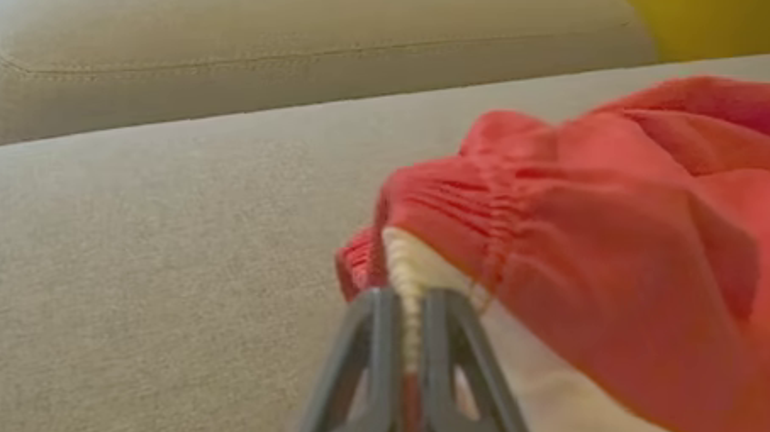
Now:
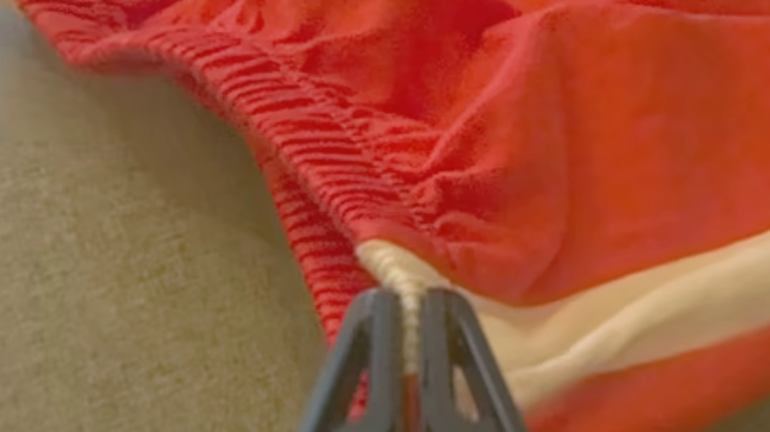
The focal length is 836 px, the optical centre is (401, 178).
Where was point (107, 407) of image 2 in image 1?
out of view
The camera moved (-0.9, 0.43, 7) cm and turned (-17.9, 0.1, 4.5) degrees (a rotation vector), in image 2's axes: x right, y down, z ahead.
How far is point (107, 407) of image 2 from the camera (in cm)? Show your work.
Same point in image 1: out of view, so can't triangulate
Depth by eye ≈ 15.3 cm
